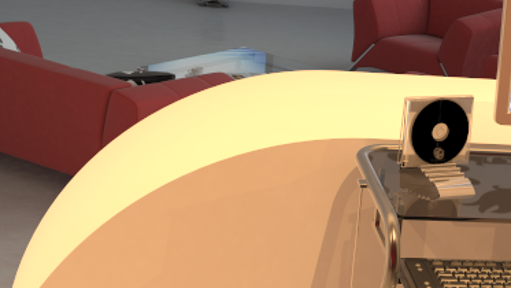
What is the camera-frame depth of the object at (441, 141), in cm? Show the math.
Edge pixels: (441, 96), (441, 198)
Physical size parallel to the image plane ≈ 17.7 cm
Size in the image = 198 - 96 = 102 px
Focal length ≈ 1210 px
Depth = focal length · physical size / size in the image = 1210 · 17.7 / 102 = 210.0 cm
